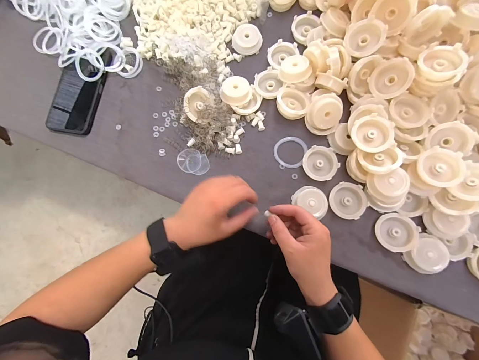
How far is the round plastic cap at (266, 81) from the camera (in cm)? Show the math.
Opposite edges: (268, 66), (268, 99)
Physical span parallel to the image plane ~ 5.5 cm
Span in the image = 99 - 66 = 33 px
Focal length ~ 220 px
Depth = focal length * physical span / span in the image = 220 * 5.5 / 33 = 36.7 cm
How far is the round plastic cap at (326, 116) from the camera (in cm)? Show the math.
Opposite edges: (323, 94), (323, 135)
Physical span parallel to the image plane ~ 6.4 cm
Span in the image = 135 - 94 = 41 px
Depth = focal length * physical span / span in the image = 220 * 6.4 / 41 = 34.3 cm
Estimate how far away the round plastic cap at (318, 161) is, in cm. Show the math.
Opposite edges: (302, 163), (339, 163)
Physical span parallel to the image plane ~ 6.0 cm
Span in the image = 339 - 302 = 37 px
Depth = focal length * physical span / span in the image = 220 * 6.0 / 37 = 35.7 cm
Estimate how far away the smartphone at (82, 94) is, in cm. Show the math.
Opposite edges: (107, 49), (80, 135)
Physical span parallel to the image plane ~ 16.1 cm
Span in the image = sqrt((107 - 80)**2 + (135 - 49)**2) = 90 px
Depth = focal length * physical span / span in the image = 220 * 16.1 / 90 = 39.4 cm
